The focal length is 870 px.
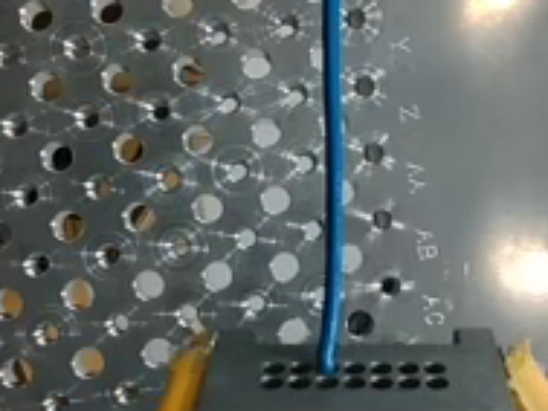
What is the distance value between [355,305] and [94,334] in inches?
3.00

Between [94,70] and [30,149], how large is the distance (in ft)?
0.095

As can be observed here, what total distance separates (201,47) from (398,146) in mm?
64

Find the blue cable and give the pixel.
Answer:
(334, 134)

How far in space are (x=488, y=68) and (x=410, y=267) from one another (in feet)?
0.211

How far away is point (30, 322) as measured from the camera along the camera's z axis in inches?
10.03

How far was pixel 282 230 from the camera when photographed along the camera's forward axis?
10.10 inches

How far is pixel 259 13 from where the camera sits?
0.259m

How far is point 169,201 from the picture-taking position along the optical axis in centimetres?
25.7

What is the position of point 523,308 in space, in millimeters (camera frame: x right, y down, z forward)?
(75, 31, 257)

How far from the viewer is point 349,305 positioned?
25.7cm

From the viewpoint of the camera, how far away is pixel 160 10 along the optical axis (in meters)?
0.259

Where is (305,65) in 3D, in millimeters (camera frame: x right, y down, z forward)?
(9, -41, 259)

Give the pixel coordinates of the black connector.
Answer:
[358, 395]

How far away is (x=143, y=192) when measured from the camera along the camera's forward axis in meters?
0.257

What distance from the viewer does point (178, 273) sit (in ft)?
0.839
